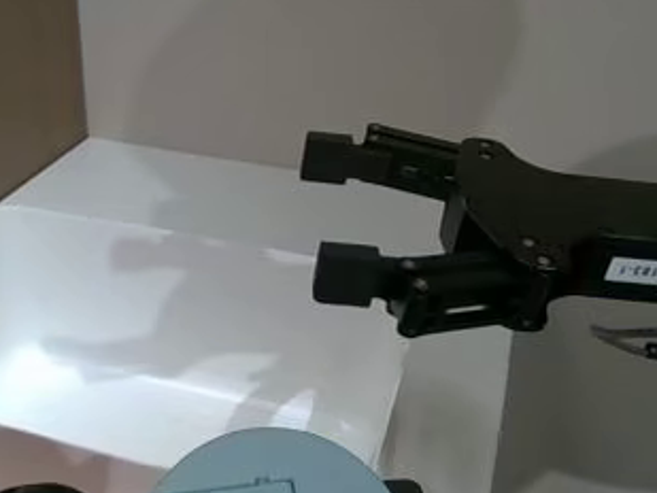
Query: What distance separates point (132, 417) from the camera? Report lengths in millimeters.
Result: 543 millimeters.
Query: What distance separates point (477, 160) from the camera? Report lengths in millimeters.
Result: 312 millimeters.
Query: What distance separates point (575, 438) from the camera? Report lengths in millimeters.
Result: 982 millimeters.
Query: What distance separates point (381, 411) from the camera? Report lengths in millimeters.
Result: 545 millimeters.
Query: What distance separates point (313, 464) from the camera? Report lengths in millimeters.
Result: 165 millimeters.
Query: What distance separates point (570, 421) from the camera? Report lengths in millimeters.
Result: 974 millimeters.
